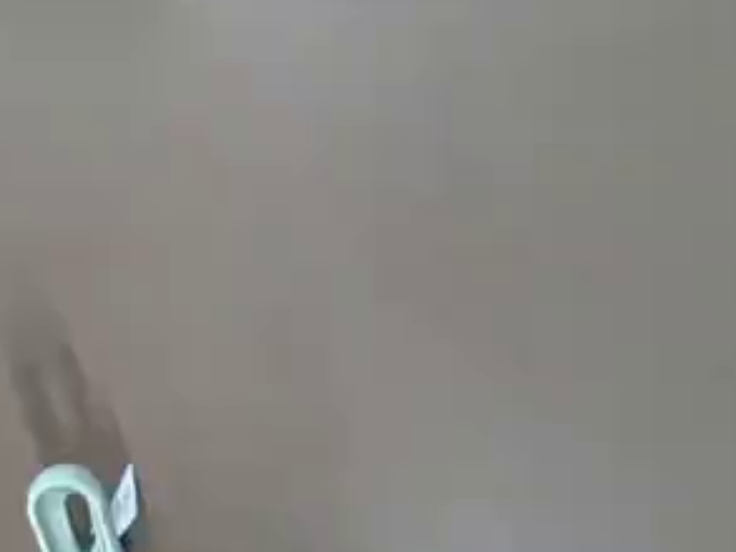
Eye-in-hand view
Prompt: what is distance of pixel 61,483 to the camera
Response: Looks like 14.6 inches.

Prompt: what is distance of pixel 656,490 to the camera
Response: Looks like 18.9 inches.

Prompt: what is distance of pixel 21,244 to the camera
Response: Looks like 17.6 inches.

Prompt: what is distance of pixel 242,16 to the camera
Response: Looks like 17.7 inches.

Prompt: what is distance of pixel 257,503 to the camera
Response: Looks like 18.3 inches.

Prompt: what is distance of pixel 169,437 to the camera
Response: Looks like 18.1 inches.

